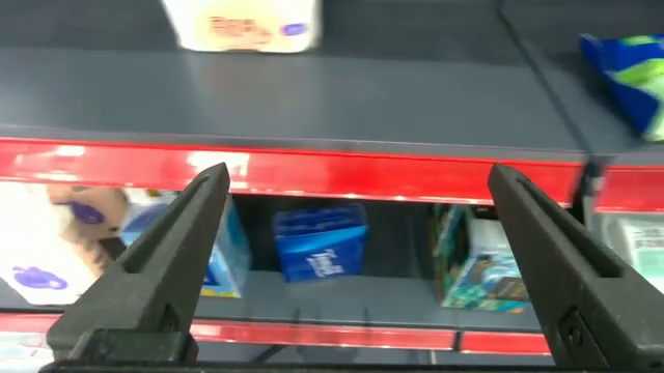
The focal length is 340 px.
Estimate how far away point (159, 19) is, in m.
0.426
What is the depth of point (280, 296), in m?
0.597
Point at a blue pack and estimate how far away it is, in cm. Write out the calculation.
Position in the image: (319, 233)
Edge pixels: (277, 248), (364, 237)
Apparent span = sqrt((364 - 277)**2 + (248 - 237)**2) = 88 px
Actual span ~ 13.7 cm
Distance from the camera = focal length * actual span / apparent span = 340 * 13.7 / 88 = 52.9 cm
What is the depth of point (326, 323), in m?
0.570
